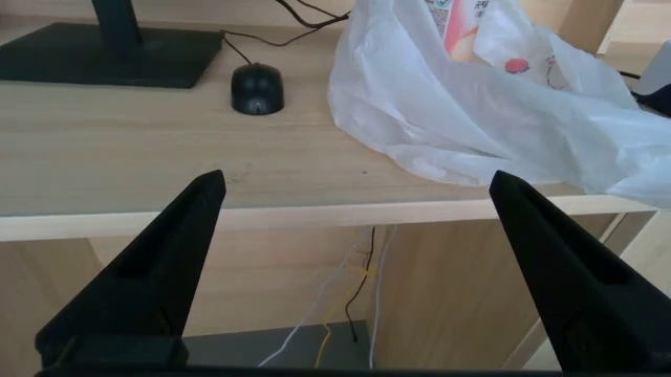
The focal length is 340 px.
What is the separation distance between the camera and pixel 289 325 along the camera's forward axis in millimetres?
1076

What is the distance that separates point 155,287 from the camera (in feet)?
0.255

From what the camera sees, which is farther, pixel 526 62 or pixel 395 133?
pixel 526 62

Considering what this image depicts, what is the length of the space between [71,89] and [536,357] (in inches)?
23.72

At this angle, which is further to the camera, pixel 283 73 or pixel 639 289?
pixel 283 73

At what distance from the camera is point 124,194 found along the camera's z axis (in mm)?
212

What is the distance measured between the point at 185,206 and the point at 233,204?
108 millimetres

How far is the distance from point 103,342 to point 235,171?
187mm

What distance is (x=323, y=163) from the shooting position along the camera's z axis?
25.5 cm

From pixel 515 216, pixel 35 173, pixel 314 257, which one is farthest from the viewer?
pixel 314 257

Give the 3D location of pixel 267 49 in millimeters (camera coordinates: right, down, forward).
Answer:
(-83, -197, 458)

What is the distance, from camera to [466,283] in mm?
525

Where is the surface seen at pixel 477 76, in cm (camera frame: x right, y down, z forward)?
(9.5, -7.4, 21.1)

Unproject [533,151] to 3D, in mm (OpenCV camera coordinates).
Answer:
(128, -26, 207)

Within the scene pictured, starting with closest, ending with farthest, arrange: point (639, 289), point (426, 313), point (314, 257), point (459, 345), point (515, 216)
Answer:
point (639, 289) < point (515, 216) < point (459, 345) < point (426, 313) < point (314, 257)

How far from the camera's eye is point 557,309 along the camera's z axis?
8.7cm

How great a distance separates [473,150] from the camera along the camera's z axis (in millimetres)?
237

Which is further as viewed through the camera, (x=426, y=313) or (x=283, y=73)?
(x=426, y=313)

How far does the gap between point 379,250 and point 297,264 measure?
22.0 cm

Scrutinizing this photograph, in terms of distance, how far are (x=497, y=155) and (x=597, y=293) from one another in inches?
6.70

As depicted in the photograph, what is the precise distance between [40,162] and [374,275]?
838mm

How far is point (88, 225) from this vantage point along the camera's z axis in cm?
19.5

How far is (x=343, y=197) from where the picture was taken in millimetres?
225
